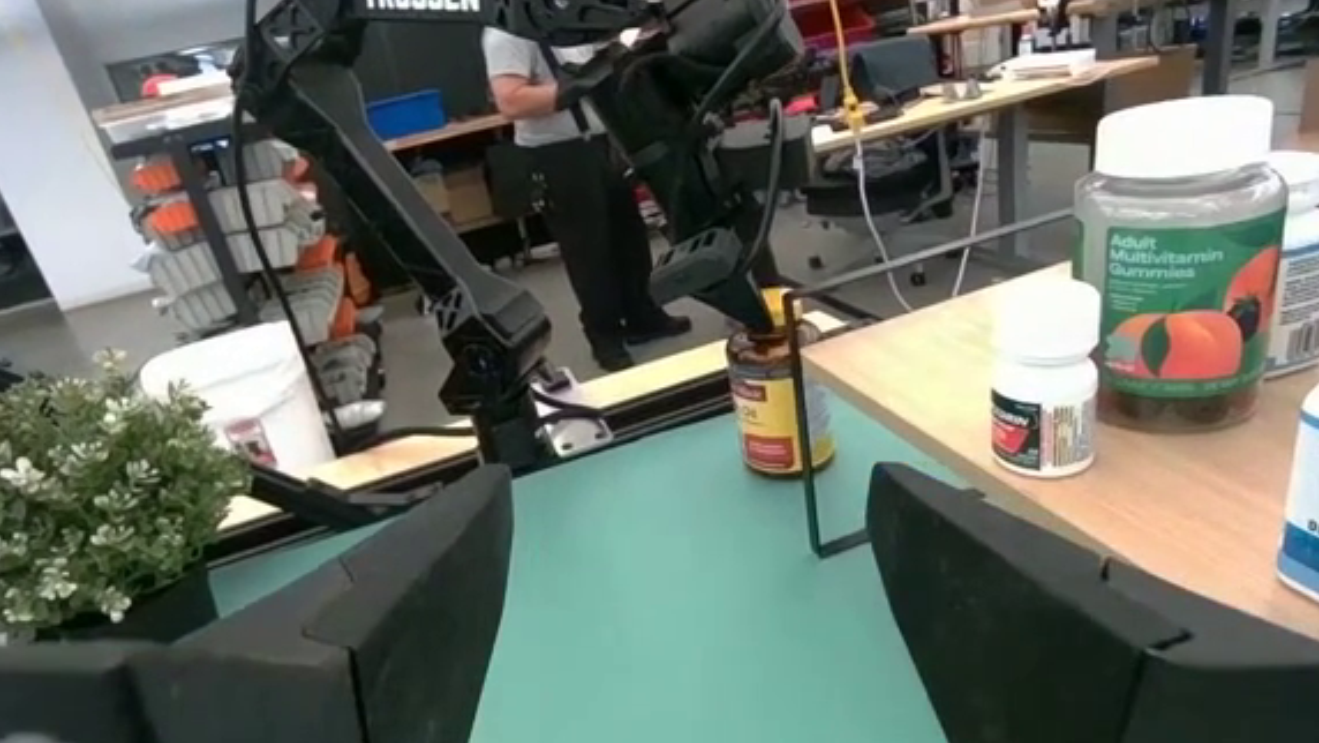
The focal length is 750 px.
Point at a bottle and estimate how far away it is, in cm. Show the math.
Location: (1045, 314)
Endpoints: (1041, 476), (1048, 278)
Span in pixels = √((1048 - 1041)² + (476 - 278)²) = 198 px
Real span ≈ 7.1 cm
Depth = focal length · real span / span in pixels = 750 · 7.1 / 198 = 26.9 cm
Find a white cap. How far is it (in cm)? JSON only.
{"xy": [1195, 137], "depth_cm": 24.5}
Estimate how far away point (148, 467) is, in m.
0.412
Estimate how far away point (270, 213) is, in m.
2.344
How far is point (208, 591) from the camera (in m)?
0.484
